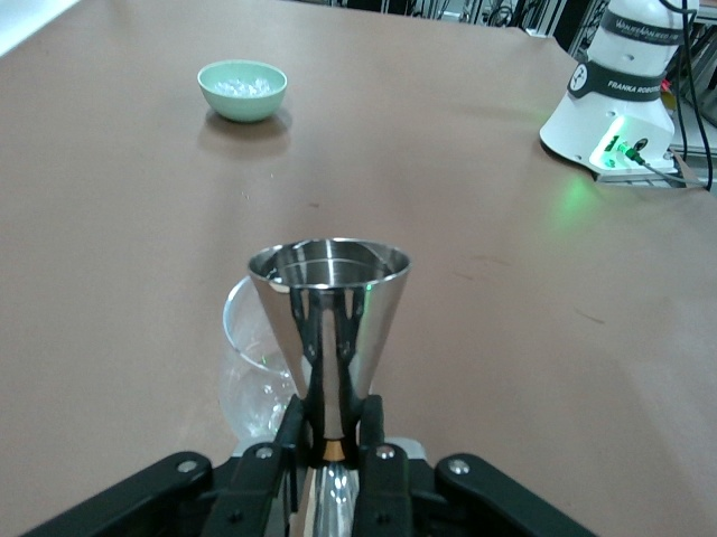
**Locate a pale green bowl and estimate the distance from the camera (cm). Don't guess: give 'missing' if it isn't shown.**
(242, 106), 63.5 cm

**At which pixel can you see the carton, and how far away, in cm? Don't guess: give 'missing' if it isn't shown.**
missing

